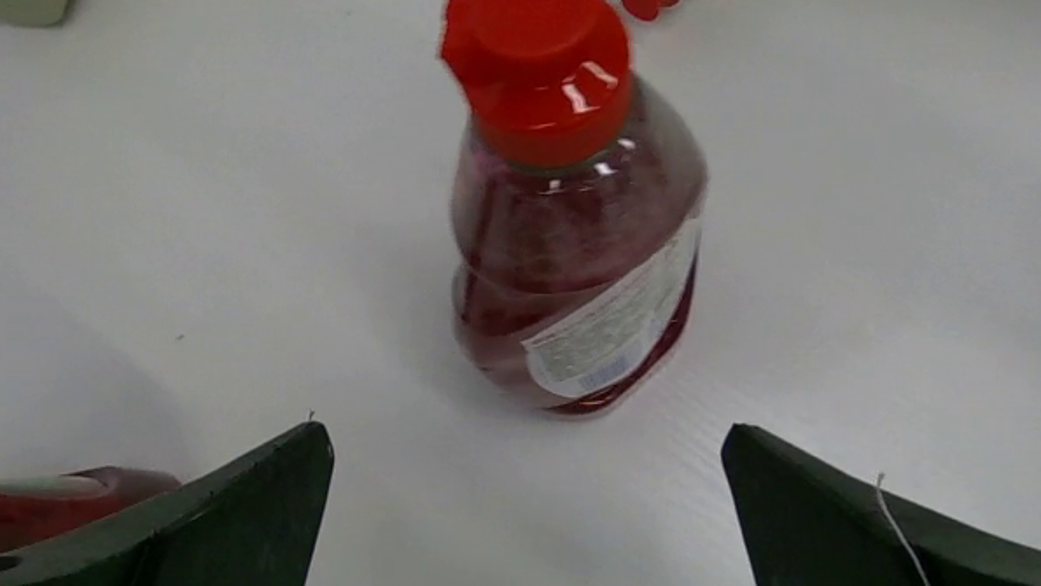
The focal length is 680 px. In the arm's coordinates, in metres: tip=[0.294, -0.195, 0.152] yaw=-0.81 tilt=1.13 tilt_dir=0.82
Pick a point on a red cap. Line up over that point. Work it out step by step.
Red cap: pixel (532, 44)
Going straight down, the gripper lands at: (578, 489)
Error right in the image ≈ 0.007 m (measured in the arm's xy plane; from this camera angle, the point appears left of the landing spot)
Error up in the image ≈ 0.054 m
Image right, in the arm's axes = (cos(yaw), sin(yaw)) = (cos(-0.81), sin(-0.81)) = (0.689, -0.724)
Image up, in the arm's axes = (-sin(yaw), cos(yaw)) = (0.724, 0.689)
Move = error right · image right + error up · image up = 0.007 · (0.689, -0.724) + 0.054 · (0.724, 0.689) = (0.044, 0.032) m
New position = tip + move = (0.294, -0.195) + (0.044, 0.032) = (0.338, -0.163) m
Distance to move = √(0.044² + 0.032²) = 0.054 m
Lined up before moving (within 0.02 m)? 0.054 ≥ 0.02, so no
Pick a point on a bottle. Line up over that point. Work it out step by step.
Bottle: pixel (579, 186)
Going straight down, the gripper lands at: (578, 489)
Error right in the image ≈ 0.012 m
Error up in the image ≈ 0.045 m
Image right, in the arm's axes = (cos(yaw), sin(yaw)) = (cos(-0.81), sin(-0.81)) = (0.689, -0.724)
Image up, in the arm's axes = (-sin(yaw), cos(yaw)) = (0.724, 0.689)
Move = error right · image right + error up · image up = 0.012 · (0.689, -0.724) + 0.045 · (0.724, 0.689) = (0.041, 0.022) m
New position = tip + move = (0.294, -0.195) + (0.041, 0.022) = (0.335, -0.173) m
Distance to move = √(0.041² + 0.022²) = 0.047 m
Lined up before moving (within 0.02 m)? 0.047 ≥ 0.02, so no
